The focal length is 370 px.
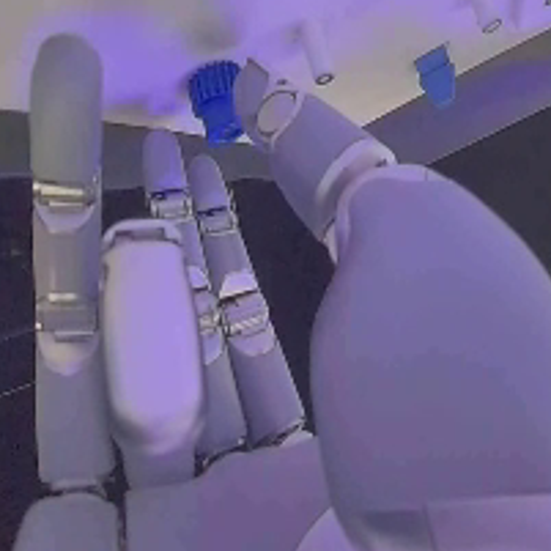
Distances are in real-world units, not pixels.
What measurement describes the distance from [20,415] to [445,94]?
68.0 cm

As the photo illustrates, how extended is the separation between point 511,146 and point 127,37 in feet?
2.145

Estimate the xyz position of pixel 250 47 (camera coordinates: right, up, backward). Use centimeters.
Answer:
(-1.0, 6.7, -12.7)

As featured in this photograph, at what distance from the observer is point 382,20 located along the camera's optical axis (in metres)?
0.135

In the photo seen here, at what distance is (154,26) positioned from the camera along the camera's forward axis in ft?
0.323

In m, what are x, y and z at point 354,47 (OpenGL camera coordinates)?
(0.035, 0.083, -0.152)

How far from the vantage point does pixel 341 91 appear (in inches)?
7.69

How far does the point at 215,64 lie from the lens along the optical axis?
4.97 inches

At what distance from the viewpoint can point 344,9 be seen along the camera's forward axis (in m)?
0.121

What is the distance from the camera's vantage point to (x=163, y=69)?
0.121 metres

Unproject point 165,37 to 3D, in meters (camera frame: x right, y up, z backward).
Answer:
(-0.036, 0.060, -0.105)

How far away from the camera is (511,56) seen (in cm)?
21.7

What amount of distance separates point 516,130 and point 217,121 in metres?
0.617

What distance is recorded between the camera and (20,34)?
7.8 centimetres

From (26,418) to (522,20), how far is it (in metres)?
0.737

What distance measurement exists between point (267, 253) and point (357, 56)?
78.5 cm

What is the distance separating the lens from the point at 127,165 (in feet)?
0.577

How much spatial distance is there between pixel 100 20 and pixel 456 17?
0.513ft

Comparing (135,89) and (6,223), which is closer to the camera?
(135,89)
